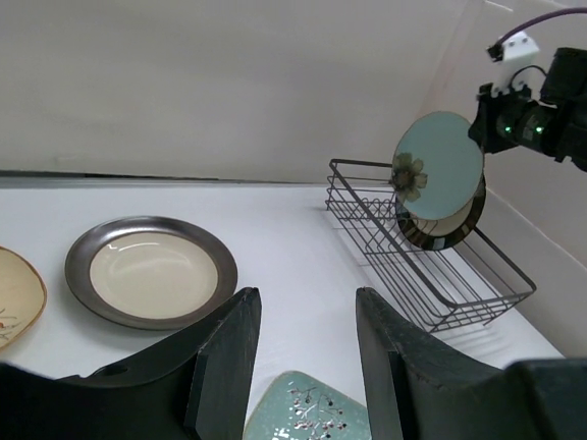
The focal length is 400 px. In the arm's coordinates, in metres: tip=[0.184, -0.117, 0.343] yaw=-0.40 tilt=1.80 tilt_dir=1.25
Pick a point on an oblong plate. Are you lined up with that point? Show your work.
Oblong plate: pixel (309, 433)
Where the gripper would land if it went straight down: below the image
Gap right in the image ≈ 0.106 m
Gap up in the image ≈ 0.132 m
Image right, in the arm's axes = (cos(yaw), sin(yaw)) = (cos(-0.40), sin(-0.40)) = (0.921, -0.389)
Image up, in the arm's axes = (-sin(yaw), cos(yaw)) = (0.389, 0.921)
Move = gap right × image right + gap up × image up = 0.106 × (0.921, -0.389) + 0.132 × (0.389, 0.921) = (0.149, 0.080) m
Target = tip + move = (0.184, -0.117) + (0.149, 0.080) = (0.333, -0.037) m
Length of the move = √(0.149² + 0.080²) = 0.169 m
Lined up (within 0.02 m)? 0.169 ≥ 0.02, so no
